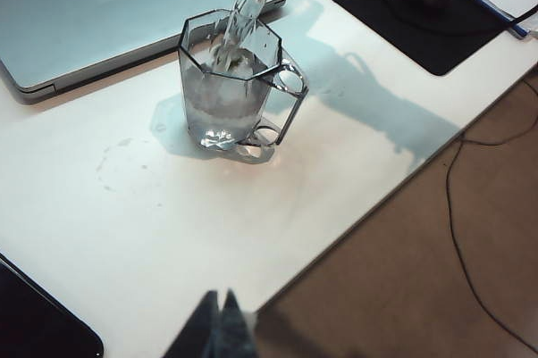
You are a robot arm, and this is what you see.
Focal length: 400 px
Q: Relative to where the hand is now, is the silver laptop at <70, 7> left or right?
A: The silver laptop at <70, 7>? left.
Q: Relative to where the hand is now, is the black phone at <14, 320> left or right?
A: The black phone at <14, 320>? left.
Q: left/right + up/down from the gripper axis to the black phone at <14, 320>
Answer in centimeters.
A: Move the gripper 14.7 centimeters left and 14.3 centimeters down.
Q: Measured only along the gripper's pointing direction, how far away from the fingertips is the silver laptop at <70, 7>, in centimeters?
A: Roughly 37.0 centimeters.
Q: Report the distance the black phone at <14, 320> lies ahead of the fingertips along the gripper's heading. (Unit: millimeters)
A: Roughly 105 millimeters.
